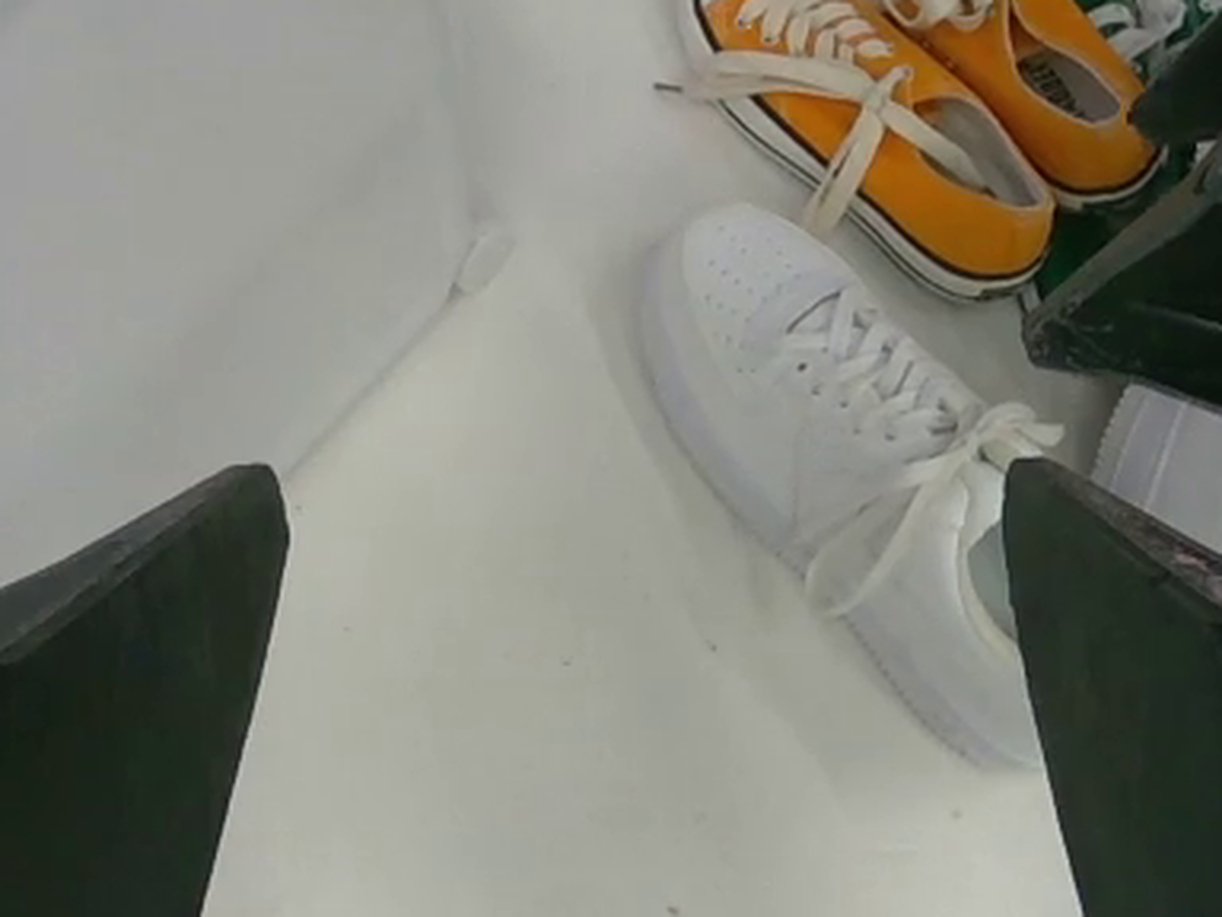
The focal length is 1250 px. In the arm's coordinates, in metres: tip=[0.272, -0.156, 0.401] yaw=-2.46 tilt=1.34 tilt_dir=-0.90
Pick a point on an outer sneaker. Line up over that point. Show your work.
Outer sneaker: at (844, 447)
Spot straight below the gripper: (572, 797)
Error right in the picture ≈ 0.101 m
Error up in the picture ≈ 0.121 m
Picture right, in the arm's axes = (cos(yaw), sin(yaw)) = (cos(-2.46), sin(-2.46)) = (-0.777, -0.630)
Picture up, in the arm's axes = (-sin(yaw), cos(yaw)) = (0.630, -0.777)
Move = error right × picture right + error up × picture up = 0.101 × (-0.777, -0.630) + 0.121 × (0.630, -0.777) = (-0.002, -0.158) m
Target = tip + move = (0.272, -0.156) + (-0.002, -0.158) = (0.270, -0.314) m
Length of the move = √((-0.002)² + (-0.158)²) = 0.158 m
Lined up already (within 0.02 m)? 0.158 ≥ 0.02, so no
